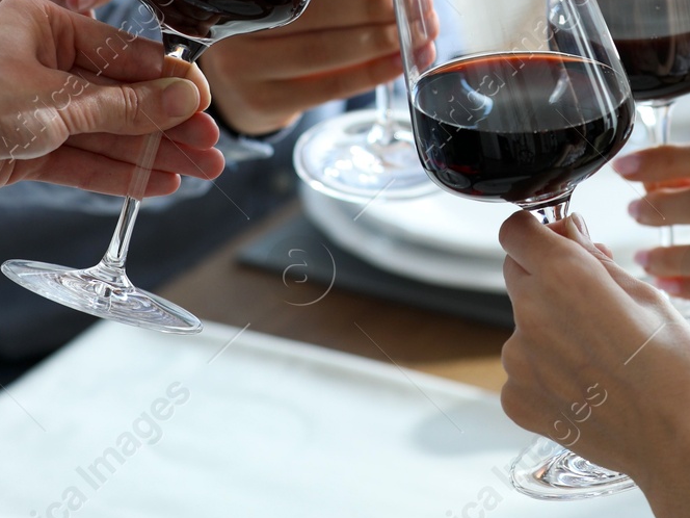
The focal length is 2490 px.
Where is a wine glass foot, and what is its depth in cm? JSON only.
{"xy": [101, 295], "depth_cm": 105.9}
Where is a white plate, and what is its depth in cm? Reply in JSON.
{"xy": [605, 198], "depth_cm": 137.6}
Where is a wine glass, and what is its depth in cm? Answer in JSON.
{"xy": [507, 76], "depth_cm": 97.2}
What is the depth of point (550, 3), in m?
0.963
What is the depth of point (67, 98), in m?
1.035
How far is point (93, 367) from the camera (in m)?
1.233
